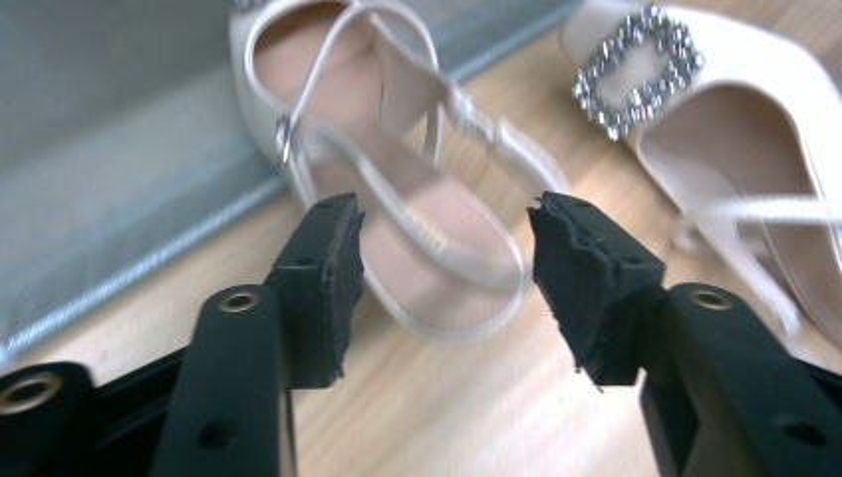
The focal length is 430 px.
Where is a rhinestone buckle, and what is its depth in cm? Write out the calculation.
Position in the image: (648, 24)
Endpoints: (606, 41), (666, 102)
Span in pixels = sqrt((666 - 606)**2 + (102 - 41)**2) = 86 px
Real span ~ 4.1 cm
Distance from the camera = focal length * real span / span in pixels = 430 * 4.1 / 86 = 20.5 cm
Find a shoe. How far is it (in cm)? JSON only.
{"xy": [749, 108], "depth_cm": 20.9}
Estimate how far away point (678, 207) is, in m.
0.242
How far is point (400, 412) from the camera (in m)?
0.192
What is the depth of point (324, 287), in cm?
7.9
